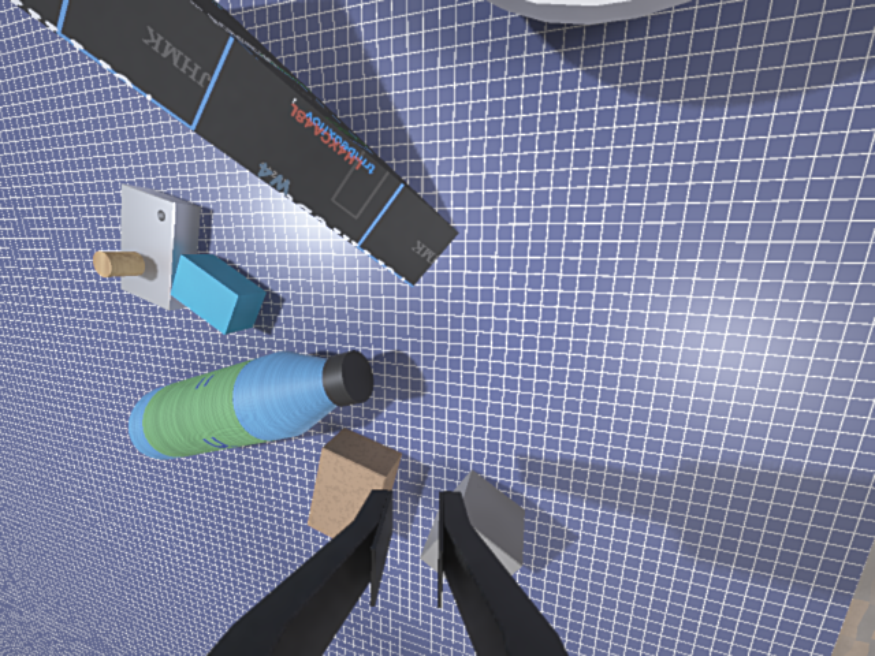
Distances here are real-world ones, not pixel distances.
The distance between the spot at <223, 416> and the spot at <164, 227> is 131 millimeters.
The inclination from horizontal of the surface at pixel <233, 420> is 4°.
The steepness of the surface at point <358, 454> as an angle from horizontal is 90°.
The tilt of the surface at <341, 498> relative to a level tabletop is 0°.
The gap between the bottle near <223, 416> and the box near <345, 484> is 13 millimeters.
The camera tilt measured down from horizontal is 70°.
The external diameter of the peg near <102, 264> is 17 millimeters.
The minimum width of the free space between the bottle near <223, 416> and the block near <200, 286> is 20 millimeters.
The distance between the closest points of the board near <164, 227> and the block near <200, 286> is 7 millimeters.
